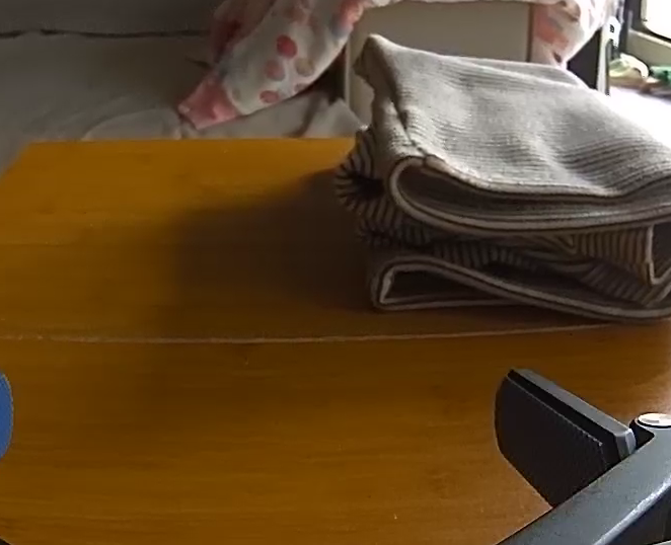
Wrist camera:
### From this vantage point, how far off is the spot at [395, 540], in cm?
~19.4 centimeters

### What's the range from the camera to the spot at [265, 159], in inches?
~19.0 inches

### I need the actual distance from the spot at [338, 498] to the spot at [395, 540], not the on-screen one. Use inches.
~0.9 inches

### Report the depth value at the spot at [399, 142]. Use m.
~0.289 meters

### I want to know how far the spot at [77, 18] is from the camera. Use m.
~1.404 meters

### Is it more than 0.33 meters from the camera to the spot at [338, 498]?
no

